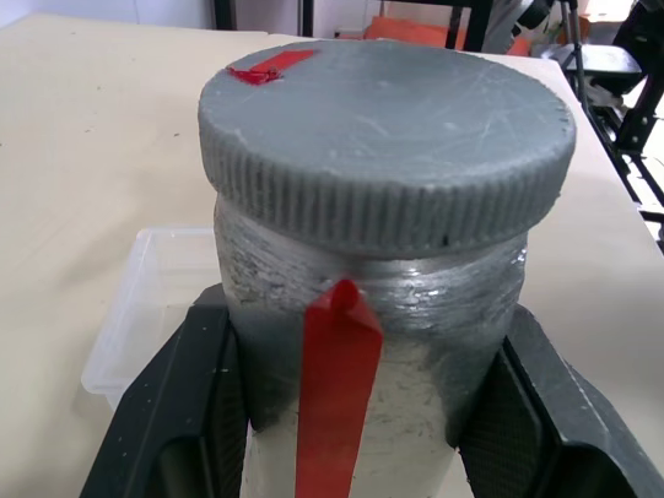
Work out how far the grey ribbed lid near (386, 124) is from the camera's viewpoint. 2.3 in.
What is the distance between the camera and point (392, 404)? 2.5 in.
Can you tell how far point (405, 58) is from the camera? 3.1 in.
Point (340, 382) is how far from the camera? 2.4 in.
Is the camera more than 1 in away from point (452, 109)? Yes.
